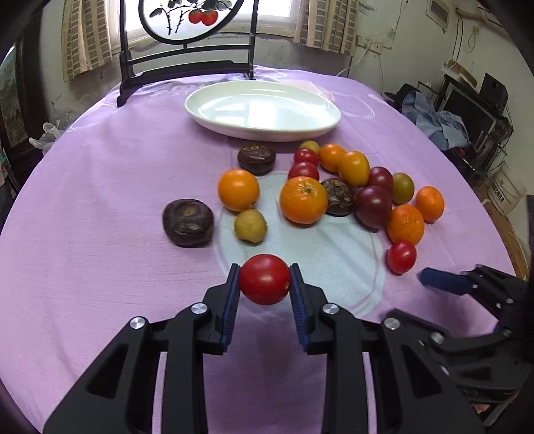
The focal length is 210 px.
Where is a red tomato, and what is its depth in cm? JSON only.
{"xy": [265, 279], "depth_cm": 10.6}
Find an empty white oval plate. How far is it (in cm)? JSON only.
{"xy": [263, 110], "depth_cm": 32.5}
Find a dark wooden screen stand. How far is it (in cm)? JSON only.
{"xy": [187, 67], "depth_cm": 40.0}
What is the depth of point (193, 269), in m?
0.151
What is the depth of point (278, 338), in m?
0.125
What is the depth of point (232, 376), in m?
0.106
